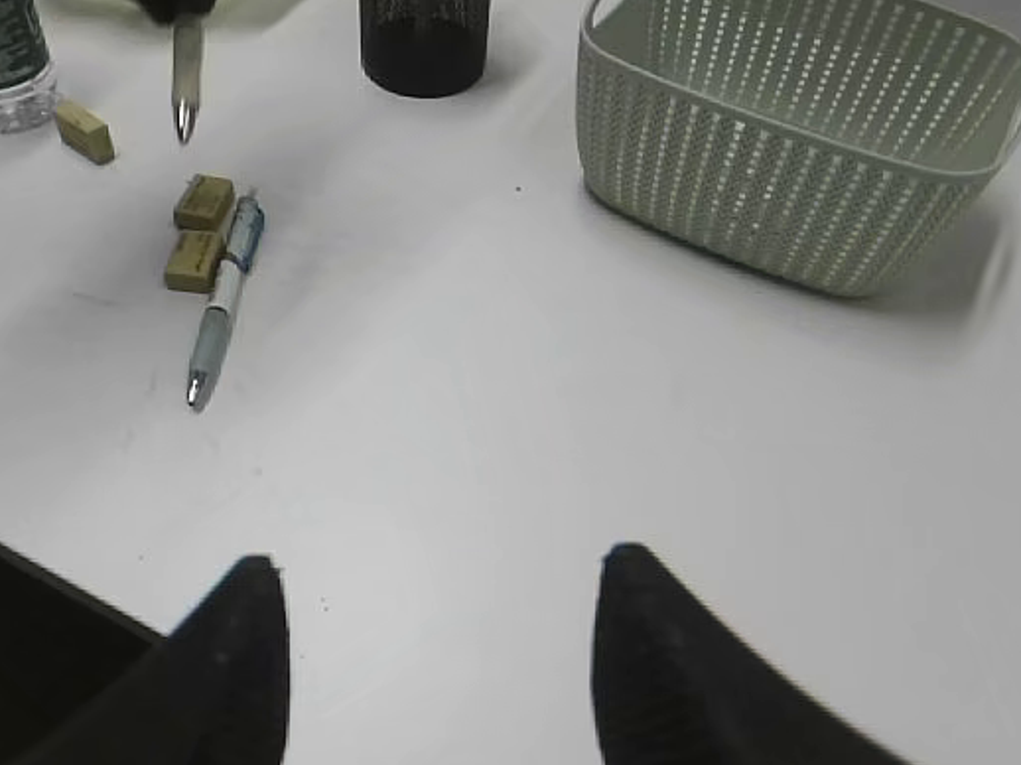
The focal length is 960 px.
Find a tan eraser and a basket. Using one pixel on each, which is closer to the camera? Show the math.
Tan eraser: pixel (204, 208), depth ≈ 48.9 cm
Basket: pixel (712, 69), depth ≈ 56.7 cm
Compare the depths: 48.9 < 56.7
Answer: tan eraser
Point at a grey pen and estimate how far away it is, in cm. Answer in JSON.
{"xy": [247, 227], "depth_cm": 49.1}
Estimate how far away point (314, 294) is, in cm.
47.2
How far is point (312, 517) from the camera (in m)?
0.393
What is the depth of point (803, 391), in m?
0.448
